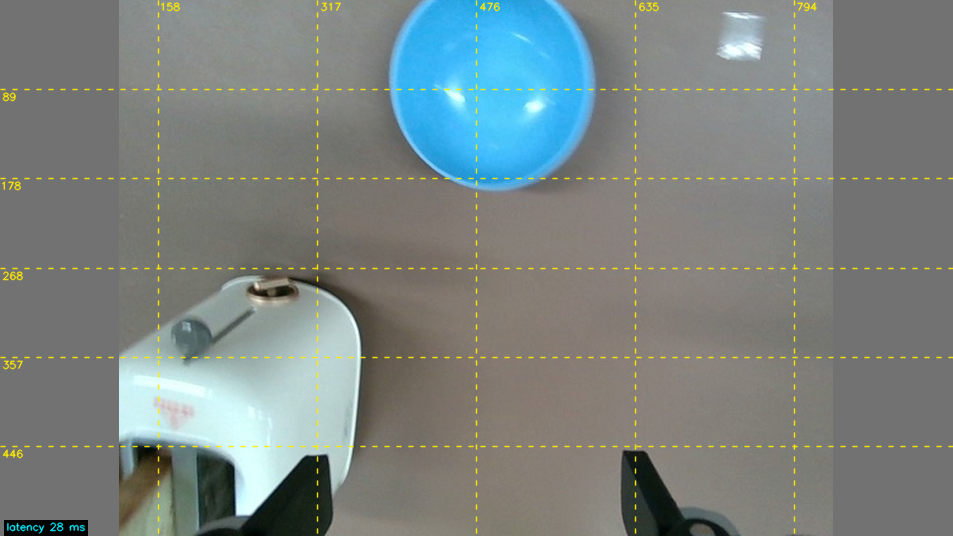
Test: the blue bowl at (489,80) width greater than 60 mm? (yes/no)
Yes
